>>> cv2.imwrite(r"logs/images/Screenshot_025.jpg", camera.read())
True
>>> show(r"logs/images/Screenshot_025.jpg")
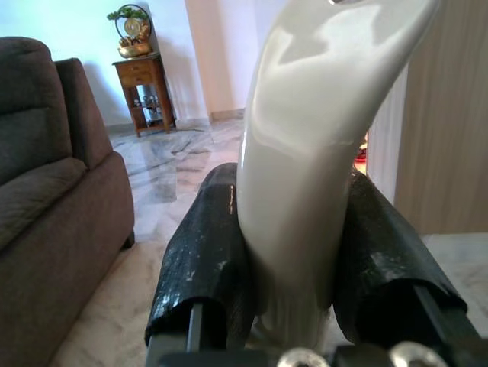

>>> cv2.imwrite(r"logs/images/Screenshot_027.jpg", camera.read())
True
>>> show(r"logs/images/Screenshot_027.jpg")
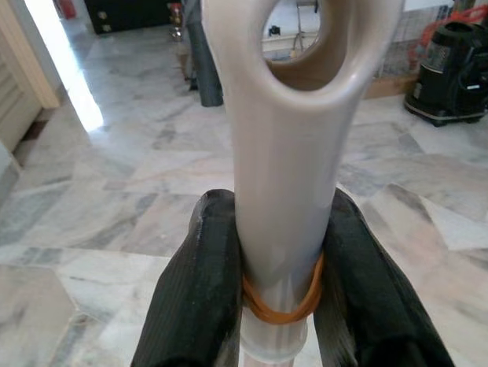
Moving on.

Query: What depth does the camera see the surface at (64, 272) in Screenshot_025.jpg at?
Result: It's roughly 915 millimeters from the lens.
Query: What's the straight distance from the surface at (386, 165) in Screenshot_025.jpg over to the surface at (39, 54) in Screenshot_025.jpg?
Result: ~1288 millimeters
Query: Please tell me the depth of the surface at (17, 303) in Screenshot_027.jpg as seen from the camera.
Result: Around 960 millimeters.
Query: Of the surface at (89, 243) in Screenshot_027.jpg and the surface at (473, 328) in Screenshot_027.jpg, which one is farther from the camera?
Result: I think the surface at (89, 243) in Screenshot_027.jpg.
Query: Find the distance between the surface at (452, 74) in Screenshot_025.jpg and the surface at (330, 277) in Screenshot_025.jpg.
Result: Straight line: 1103 millimeters.
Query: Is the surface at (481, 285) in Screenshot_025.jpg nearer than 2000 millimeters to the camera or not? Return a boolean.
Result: True
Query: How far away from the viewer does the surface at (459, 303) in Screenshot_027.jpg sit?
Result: Depth: 856 millimeters.
